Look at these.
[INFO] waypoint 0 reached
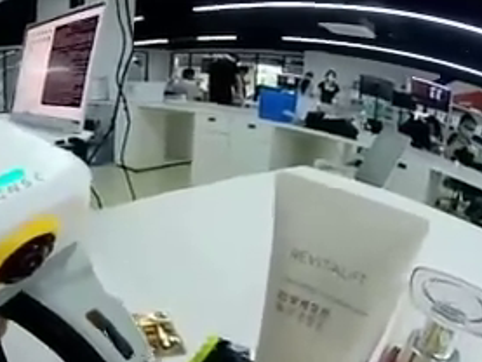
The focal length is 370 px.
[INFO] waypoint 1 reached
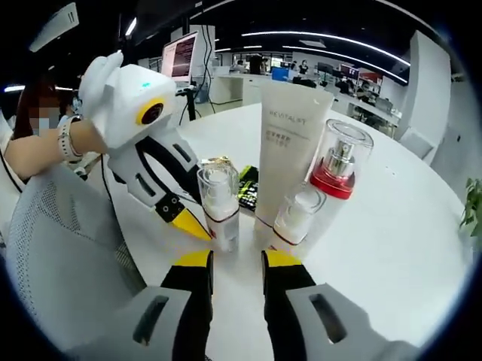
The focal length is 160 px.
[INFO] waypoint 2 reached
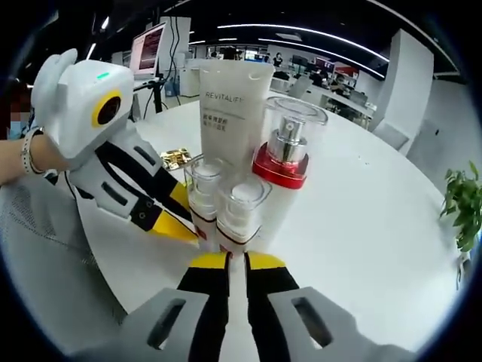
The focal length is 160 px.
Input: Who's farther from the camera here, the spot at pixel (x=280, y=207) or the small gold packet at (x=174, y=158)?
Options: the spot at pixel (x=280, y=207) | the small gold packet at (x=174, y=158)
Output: the small gold packet at (x=174, y=158)
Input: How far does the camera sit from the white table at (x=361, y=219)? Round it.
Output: 0.2 m
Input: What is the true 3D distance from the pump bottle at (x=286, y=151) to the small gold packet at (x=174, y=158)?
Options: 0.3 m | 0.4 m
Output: 0.3 m
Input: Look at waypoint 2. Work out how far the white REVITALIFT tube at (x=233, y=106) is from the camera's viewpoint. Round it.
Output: 0.1 m
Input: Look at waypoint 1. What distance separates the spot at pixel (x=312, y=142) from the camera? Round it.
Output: 0.1 m
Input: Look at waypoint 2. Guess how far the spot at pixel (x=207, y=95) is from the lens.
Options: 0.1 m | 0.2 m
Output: 0.1 m
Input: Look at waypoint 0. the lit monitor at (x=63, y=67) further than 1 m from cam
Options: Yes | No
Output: No
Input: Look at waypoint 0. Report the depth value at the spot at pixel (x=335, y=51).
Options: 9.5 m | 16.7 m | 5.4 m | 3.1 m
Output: 5.4 m
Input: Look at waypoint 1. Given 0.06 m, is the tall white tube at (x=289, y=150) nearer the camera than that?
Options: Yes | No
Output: No
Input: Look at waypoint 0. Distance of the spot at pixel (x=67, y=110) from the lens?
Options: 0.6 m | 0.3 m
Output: 0.6 m
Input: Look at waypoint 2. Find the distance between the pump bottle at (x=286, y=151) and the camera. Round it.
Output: 0.1 m
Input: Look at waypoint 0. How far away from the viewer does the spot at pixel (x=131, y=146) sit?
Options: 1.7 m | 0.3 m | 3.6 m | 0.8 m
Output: 3.6 m
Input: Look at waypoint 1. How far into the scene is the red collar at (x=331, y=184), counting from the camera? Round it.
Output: 0.1 m
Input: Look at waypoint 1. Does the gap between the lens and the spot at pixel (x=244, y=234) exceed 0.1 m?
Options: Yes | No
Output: Yes
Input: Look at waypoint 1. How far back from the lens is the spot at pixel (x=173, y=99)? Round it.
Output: 0.1 m
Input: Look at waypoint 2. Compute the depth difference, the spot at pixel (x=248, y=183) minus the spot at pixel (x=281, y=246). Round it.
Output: -0.1 m
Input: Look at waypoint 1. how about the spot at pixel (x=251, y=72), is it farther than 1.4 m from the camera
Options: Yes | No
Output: Yes
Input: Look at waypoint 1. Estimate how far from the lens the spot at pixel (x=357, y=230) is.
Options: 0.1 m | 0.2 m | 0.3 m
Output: 0.2 m
